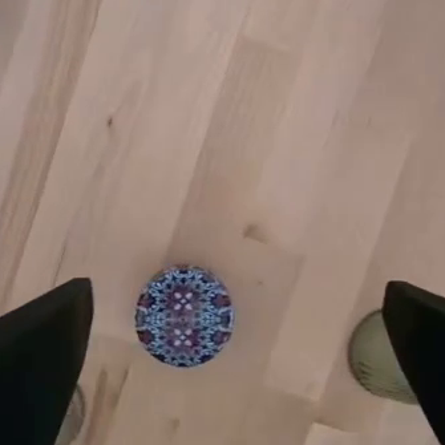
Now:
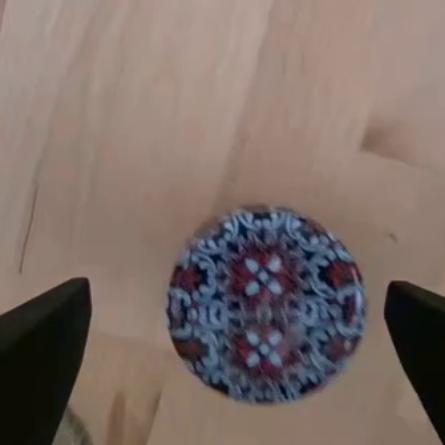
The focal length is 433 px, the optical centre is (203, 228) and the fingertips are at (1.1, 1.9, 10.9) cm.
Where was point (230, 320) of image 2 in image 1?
[166, 322]
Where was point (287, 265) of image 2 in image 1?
[194, 296]
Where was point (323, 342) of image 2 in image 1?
[211, 334]
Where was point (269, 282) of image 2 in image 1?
[186, 304]
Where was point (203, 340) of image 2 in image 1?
[152, 332]
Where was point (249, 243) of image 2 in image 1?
[176, 285]
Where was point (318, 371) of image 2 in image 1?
[209, 349]
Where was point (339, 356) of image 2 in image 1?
[220, 342]
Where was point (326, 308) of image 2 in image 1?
[213, 318]
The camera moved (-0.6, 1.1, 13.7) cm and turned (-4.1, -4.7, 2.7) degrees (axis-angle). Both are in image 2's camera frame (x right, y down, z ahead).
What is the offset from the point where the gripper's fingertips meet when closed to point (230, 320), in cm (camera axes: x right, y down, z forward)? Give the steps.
Match in image 1: (166, 322)
Lens distortion: small
Corrected for the turn = (166, 322) rotated by (4.1, 4.7, -2.7) degrees = (206, 291)
Disparity in y = 291 - 320 = -29 px
Pixels from centre = 291 - 228 = 63 px
Depth = (focal length × move down - pixels from centre × move ahead) / disparity = (433 × 1.1 - 63 × 13.7) / (-29) = (476.3 - 863.1) / (-29) = -386.8 / (-29) = 13.3 cm
Right of the camera = (x - centre x) × depth / focal length = (230 - 203) × 13.3 / 433 = 0.8 cm
Down from the camera = (y - centre y) × depth / focal length = (320 - 228) × 13.3 / 433 = 2.8 cm
Offset = (right, down, depth) - fingertips = (0.8, 2.8, 13.3) - (1.1, 1.9, 10.9) = (-0.3, 0.9, 2.4) cm
Between the fingers? no
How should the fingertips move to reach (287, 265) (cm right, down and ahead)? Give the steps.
Match in image 1: (194, 296)
Lens distortion: small
Corrected for the turn = (194, 296) rotated by (4.1, 4.7, -2.7) degrees = (232, 264)
Disparity in x = 232 - 287 = -55 px
Pixels from centre = 232 - 203 = 29 px
Depth = (focal length × move right - pixels from centre × move ahead) / disparity = (433 × (-0.6) - 29 × 13.7) / (-55) = (-259.8 - 397.3) / (-55) = -657.1 / (-55) = 11.9 cm
Right of the camera = (x - centre x) × depth / focal length = (287 - 203) × 11.9 / 433 = 2.3 cm
Down from the camera = (y - centre y) × depth / focal length = (265 - 228) × 11.9 / 433 = 1.0 cm
Offset = (right, down, depth) - fingertips = (2.3, 1.0, 11.9) - (1.1, 1.9, 10.9) = (1.2, -0.9, 1.0) cm
Between the fingers? maybe
